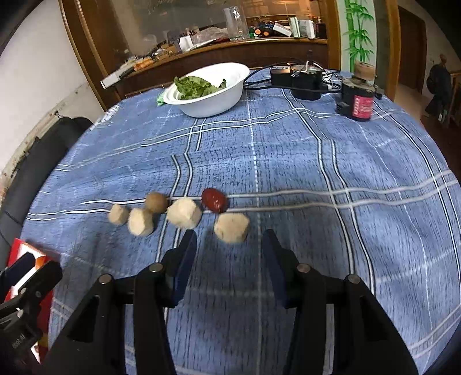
> If a robot correctly reported which side of the red date at <214, 200> the dark red-labelled jar at <360, 98> is on, what did it report, right or left?
Options: left | right
right
> Is it wrong to say the red date at <214, 200> isn't to the left of the dark red-labelled jar at <360, 98>?
Options: yes | no
yes
